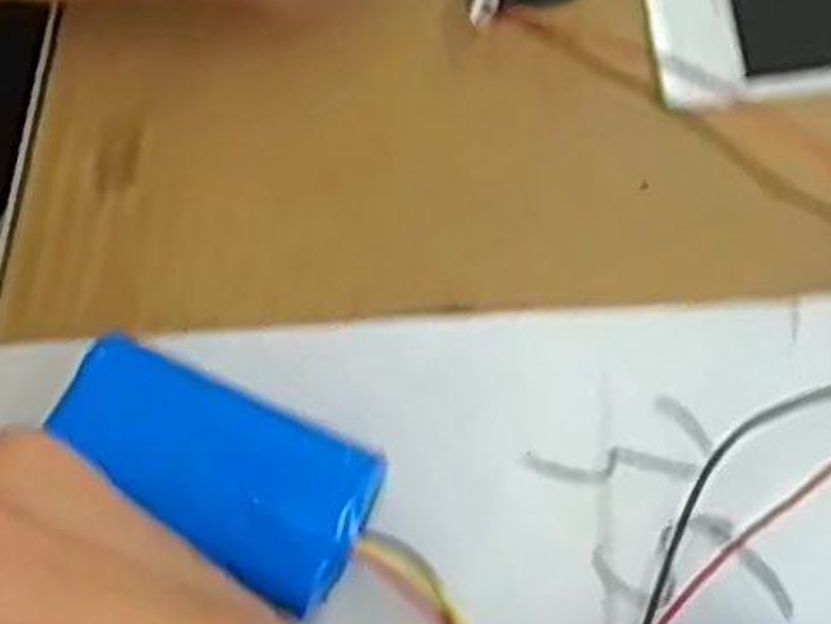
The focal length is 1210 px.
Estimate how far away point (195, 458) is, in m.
0.240
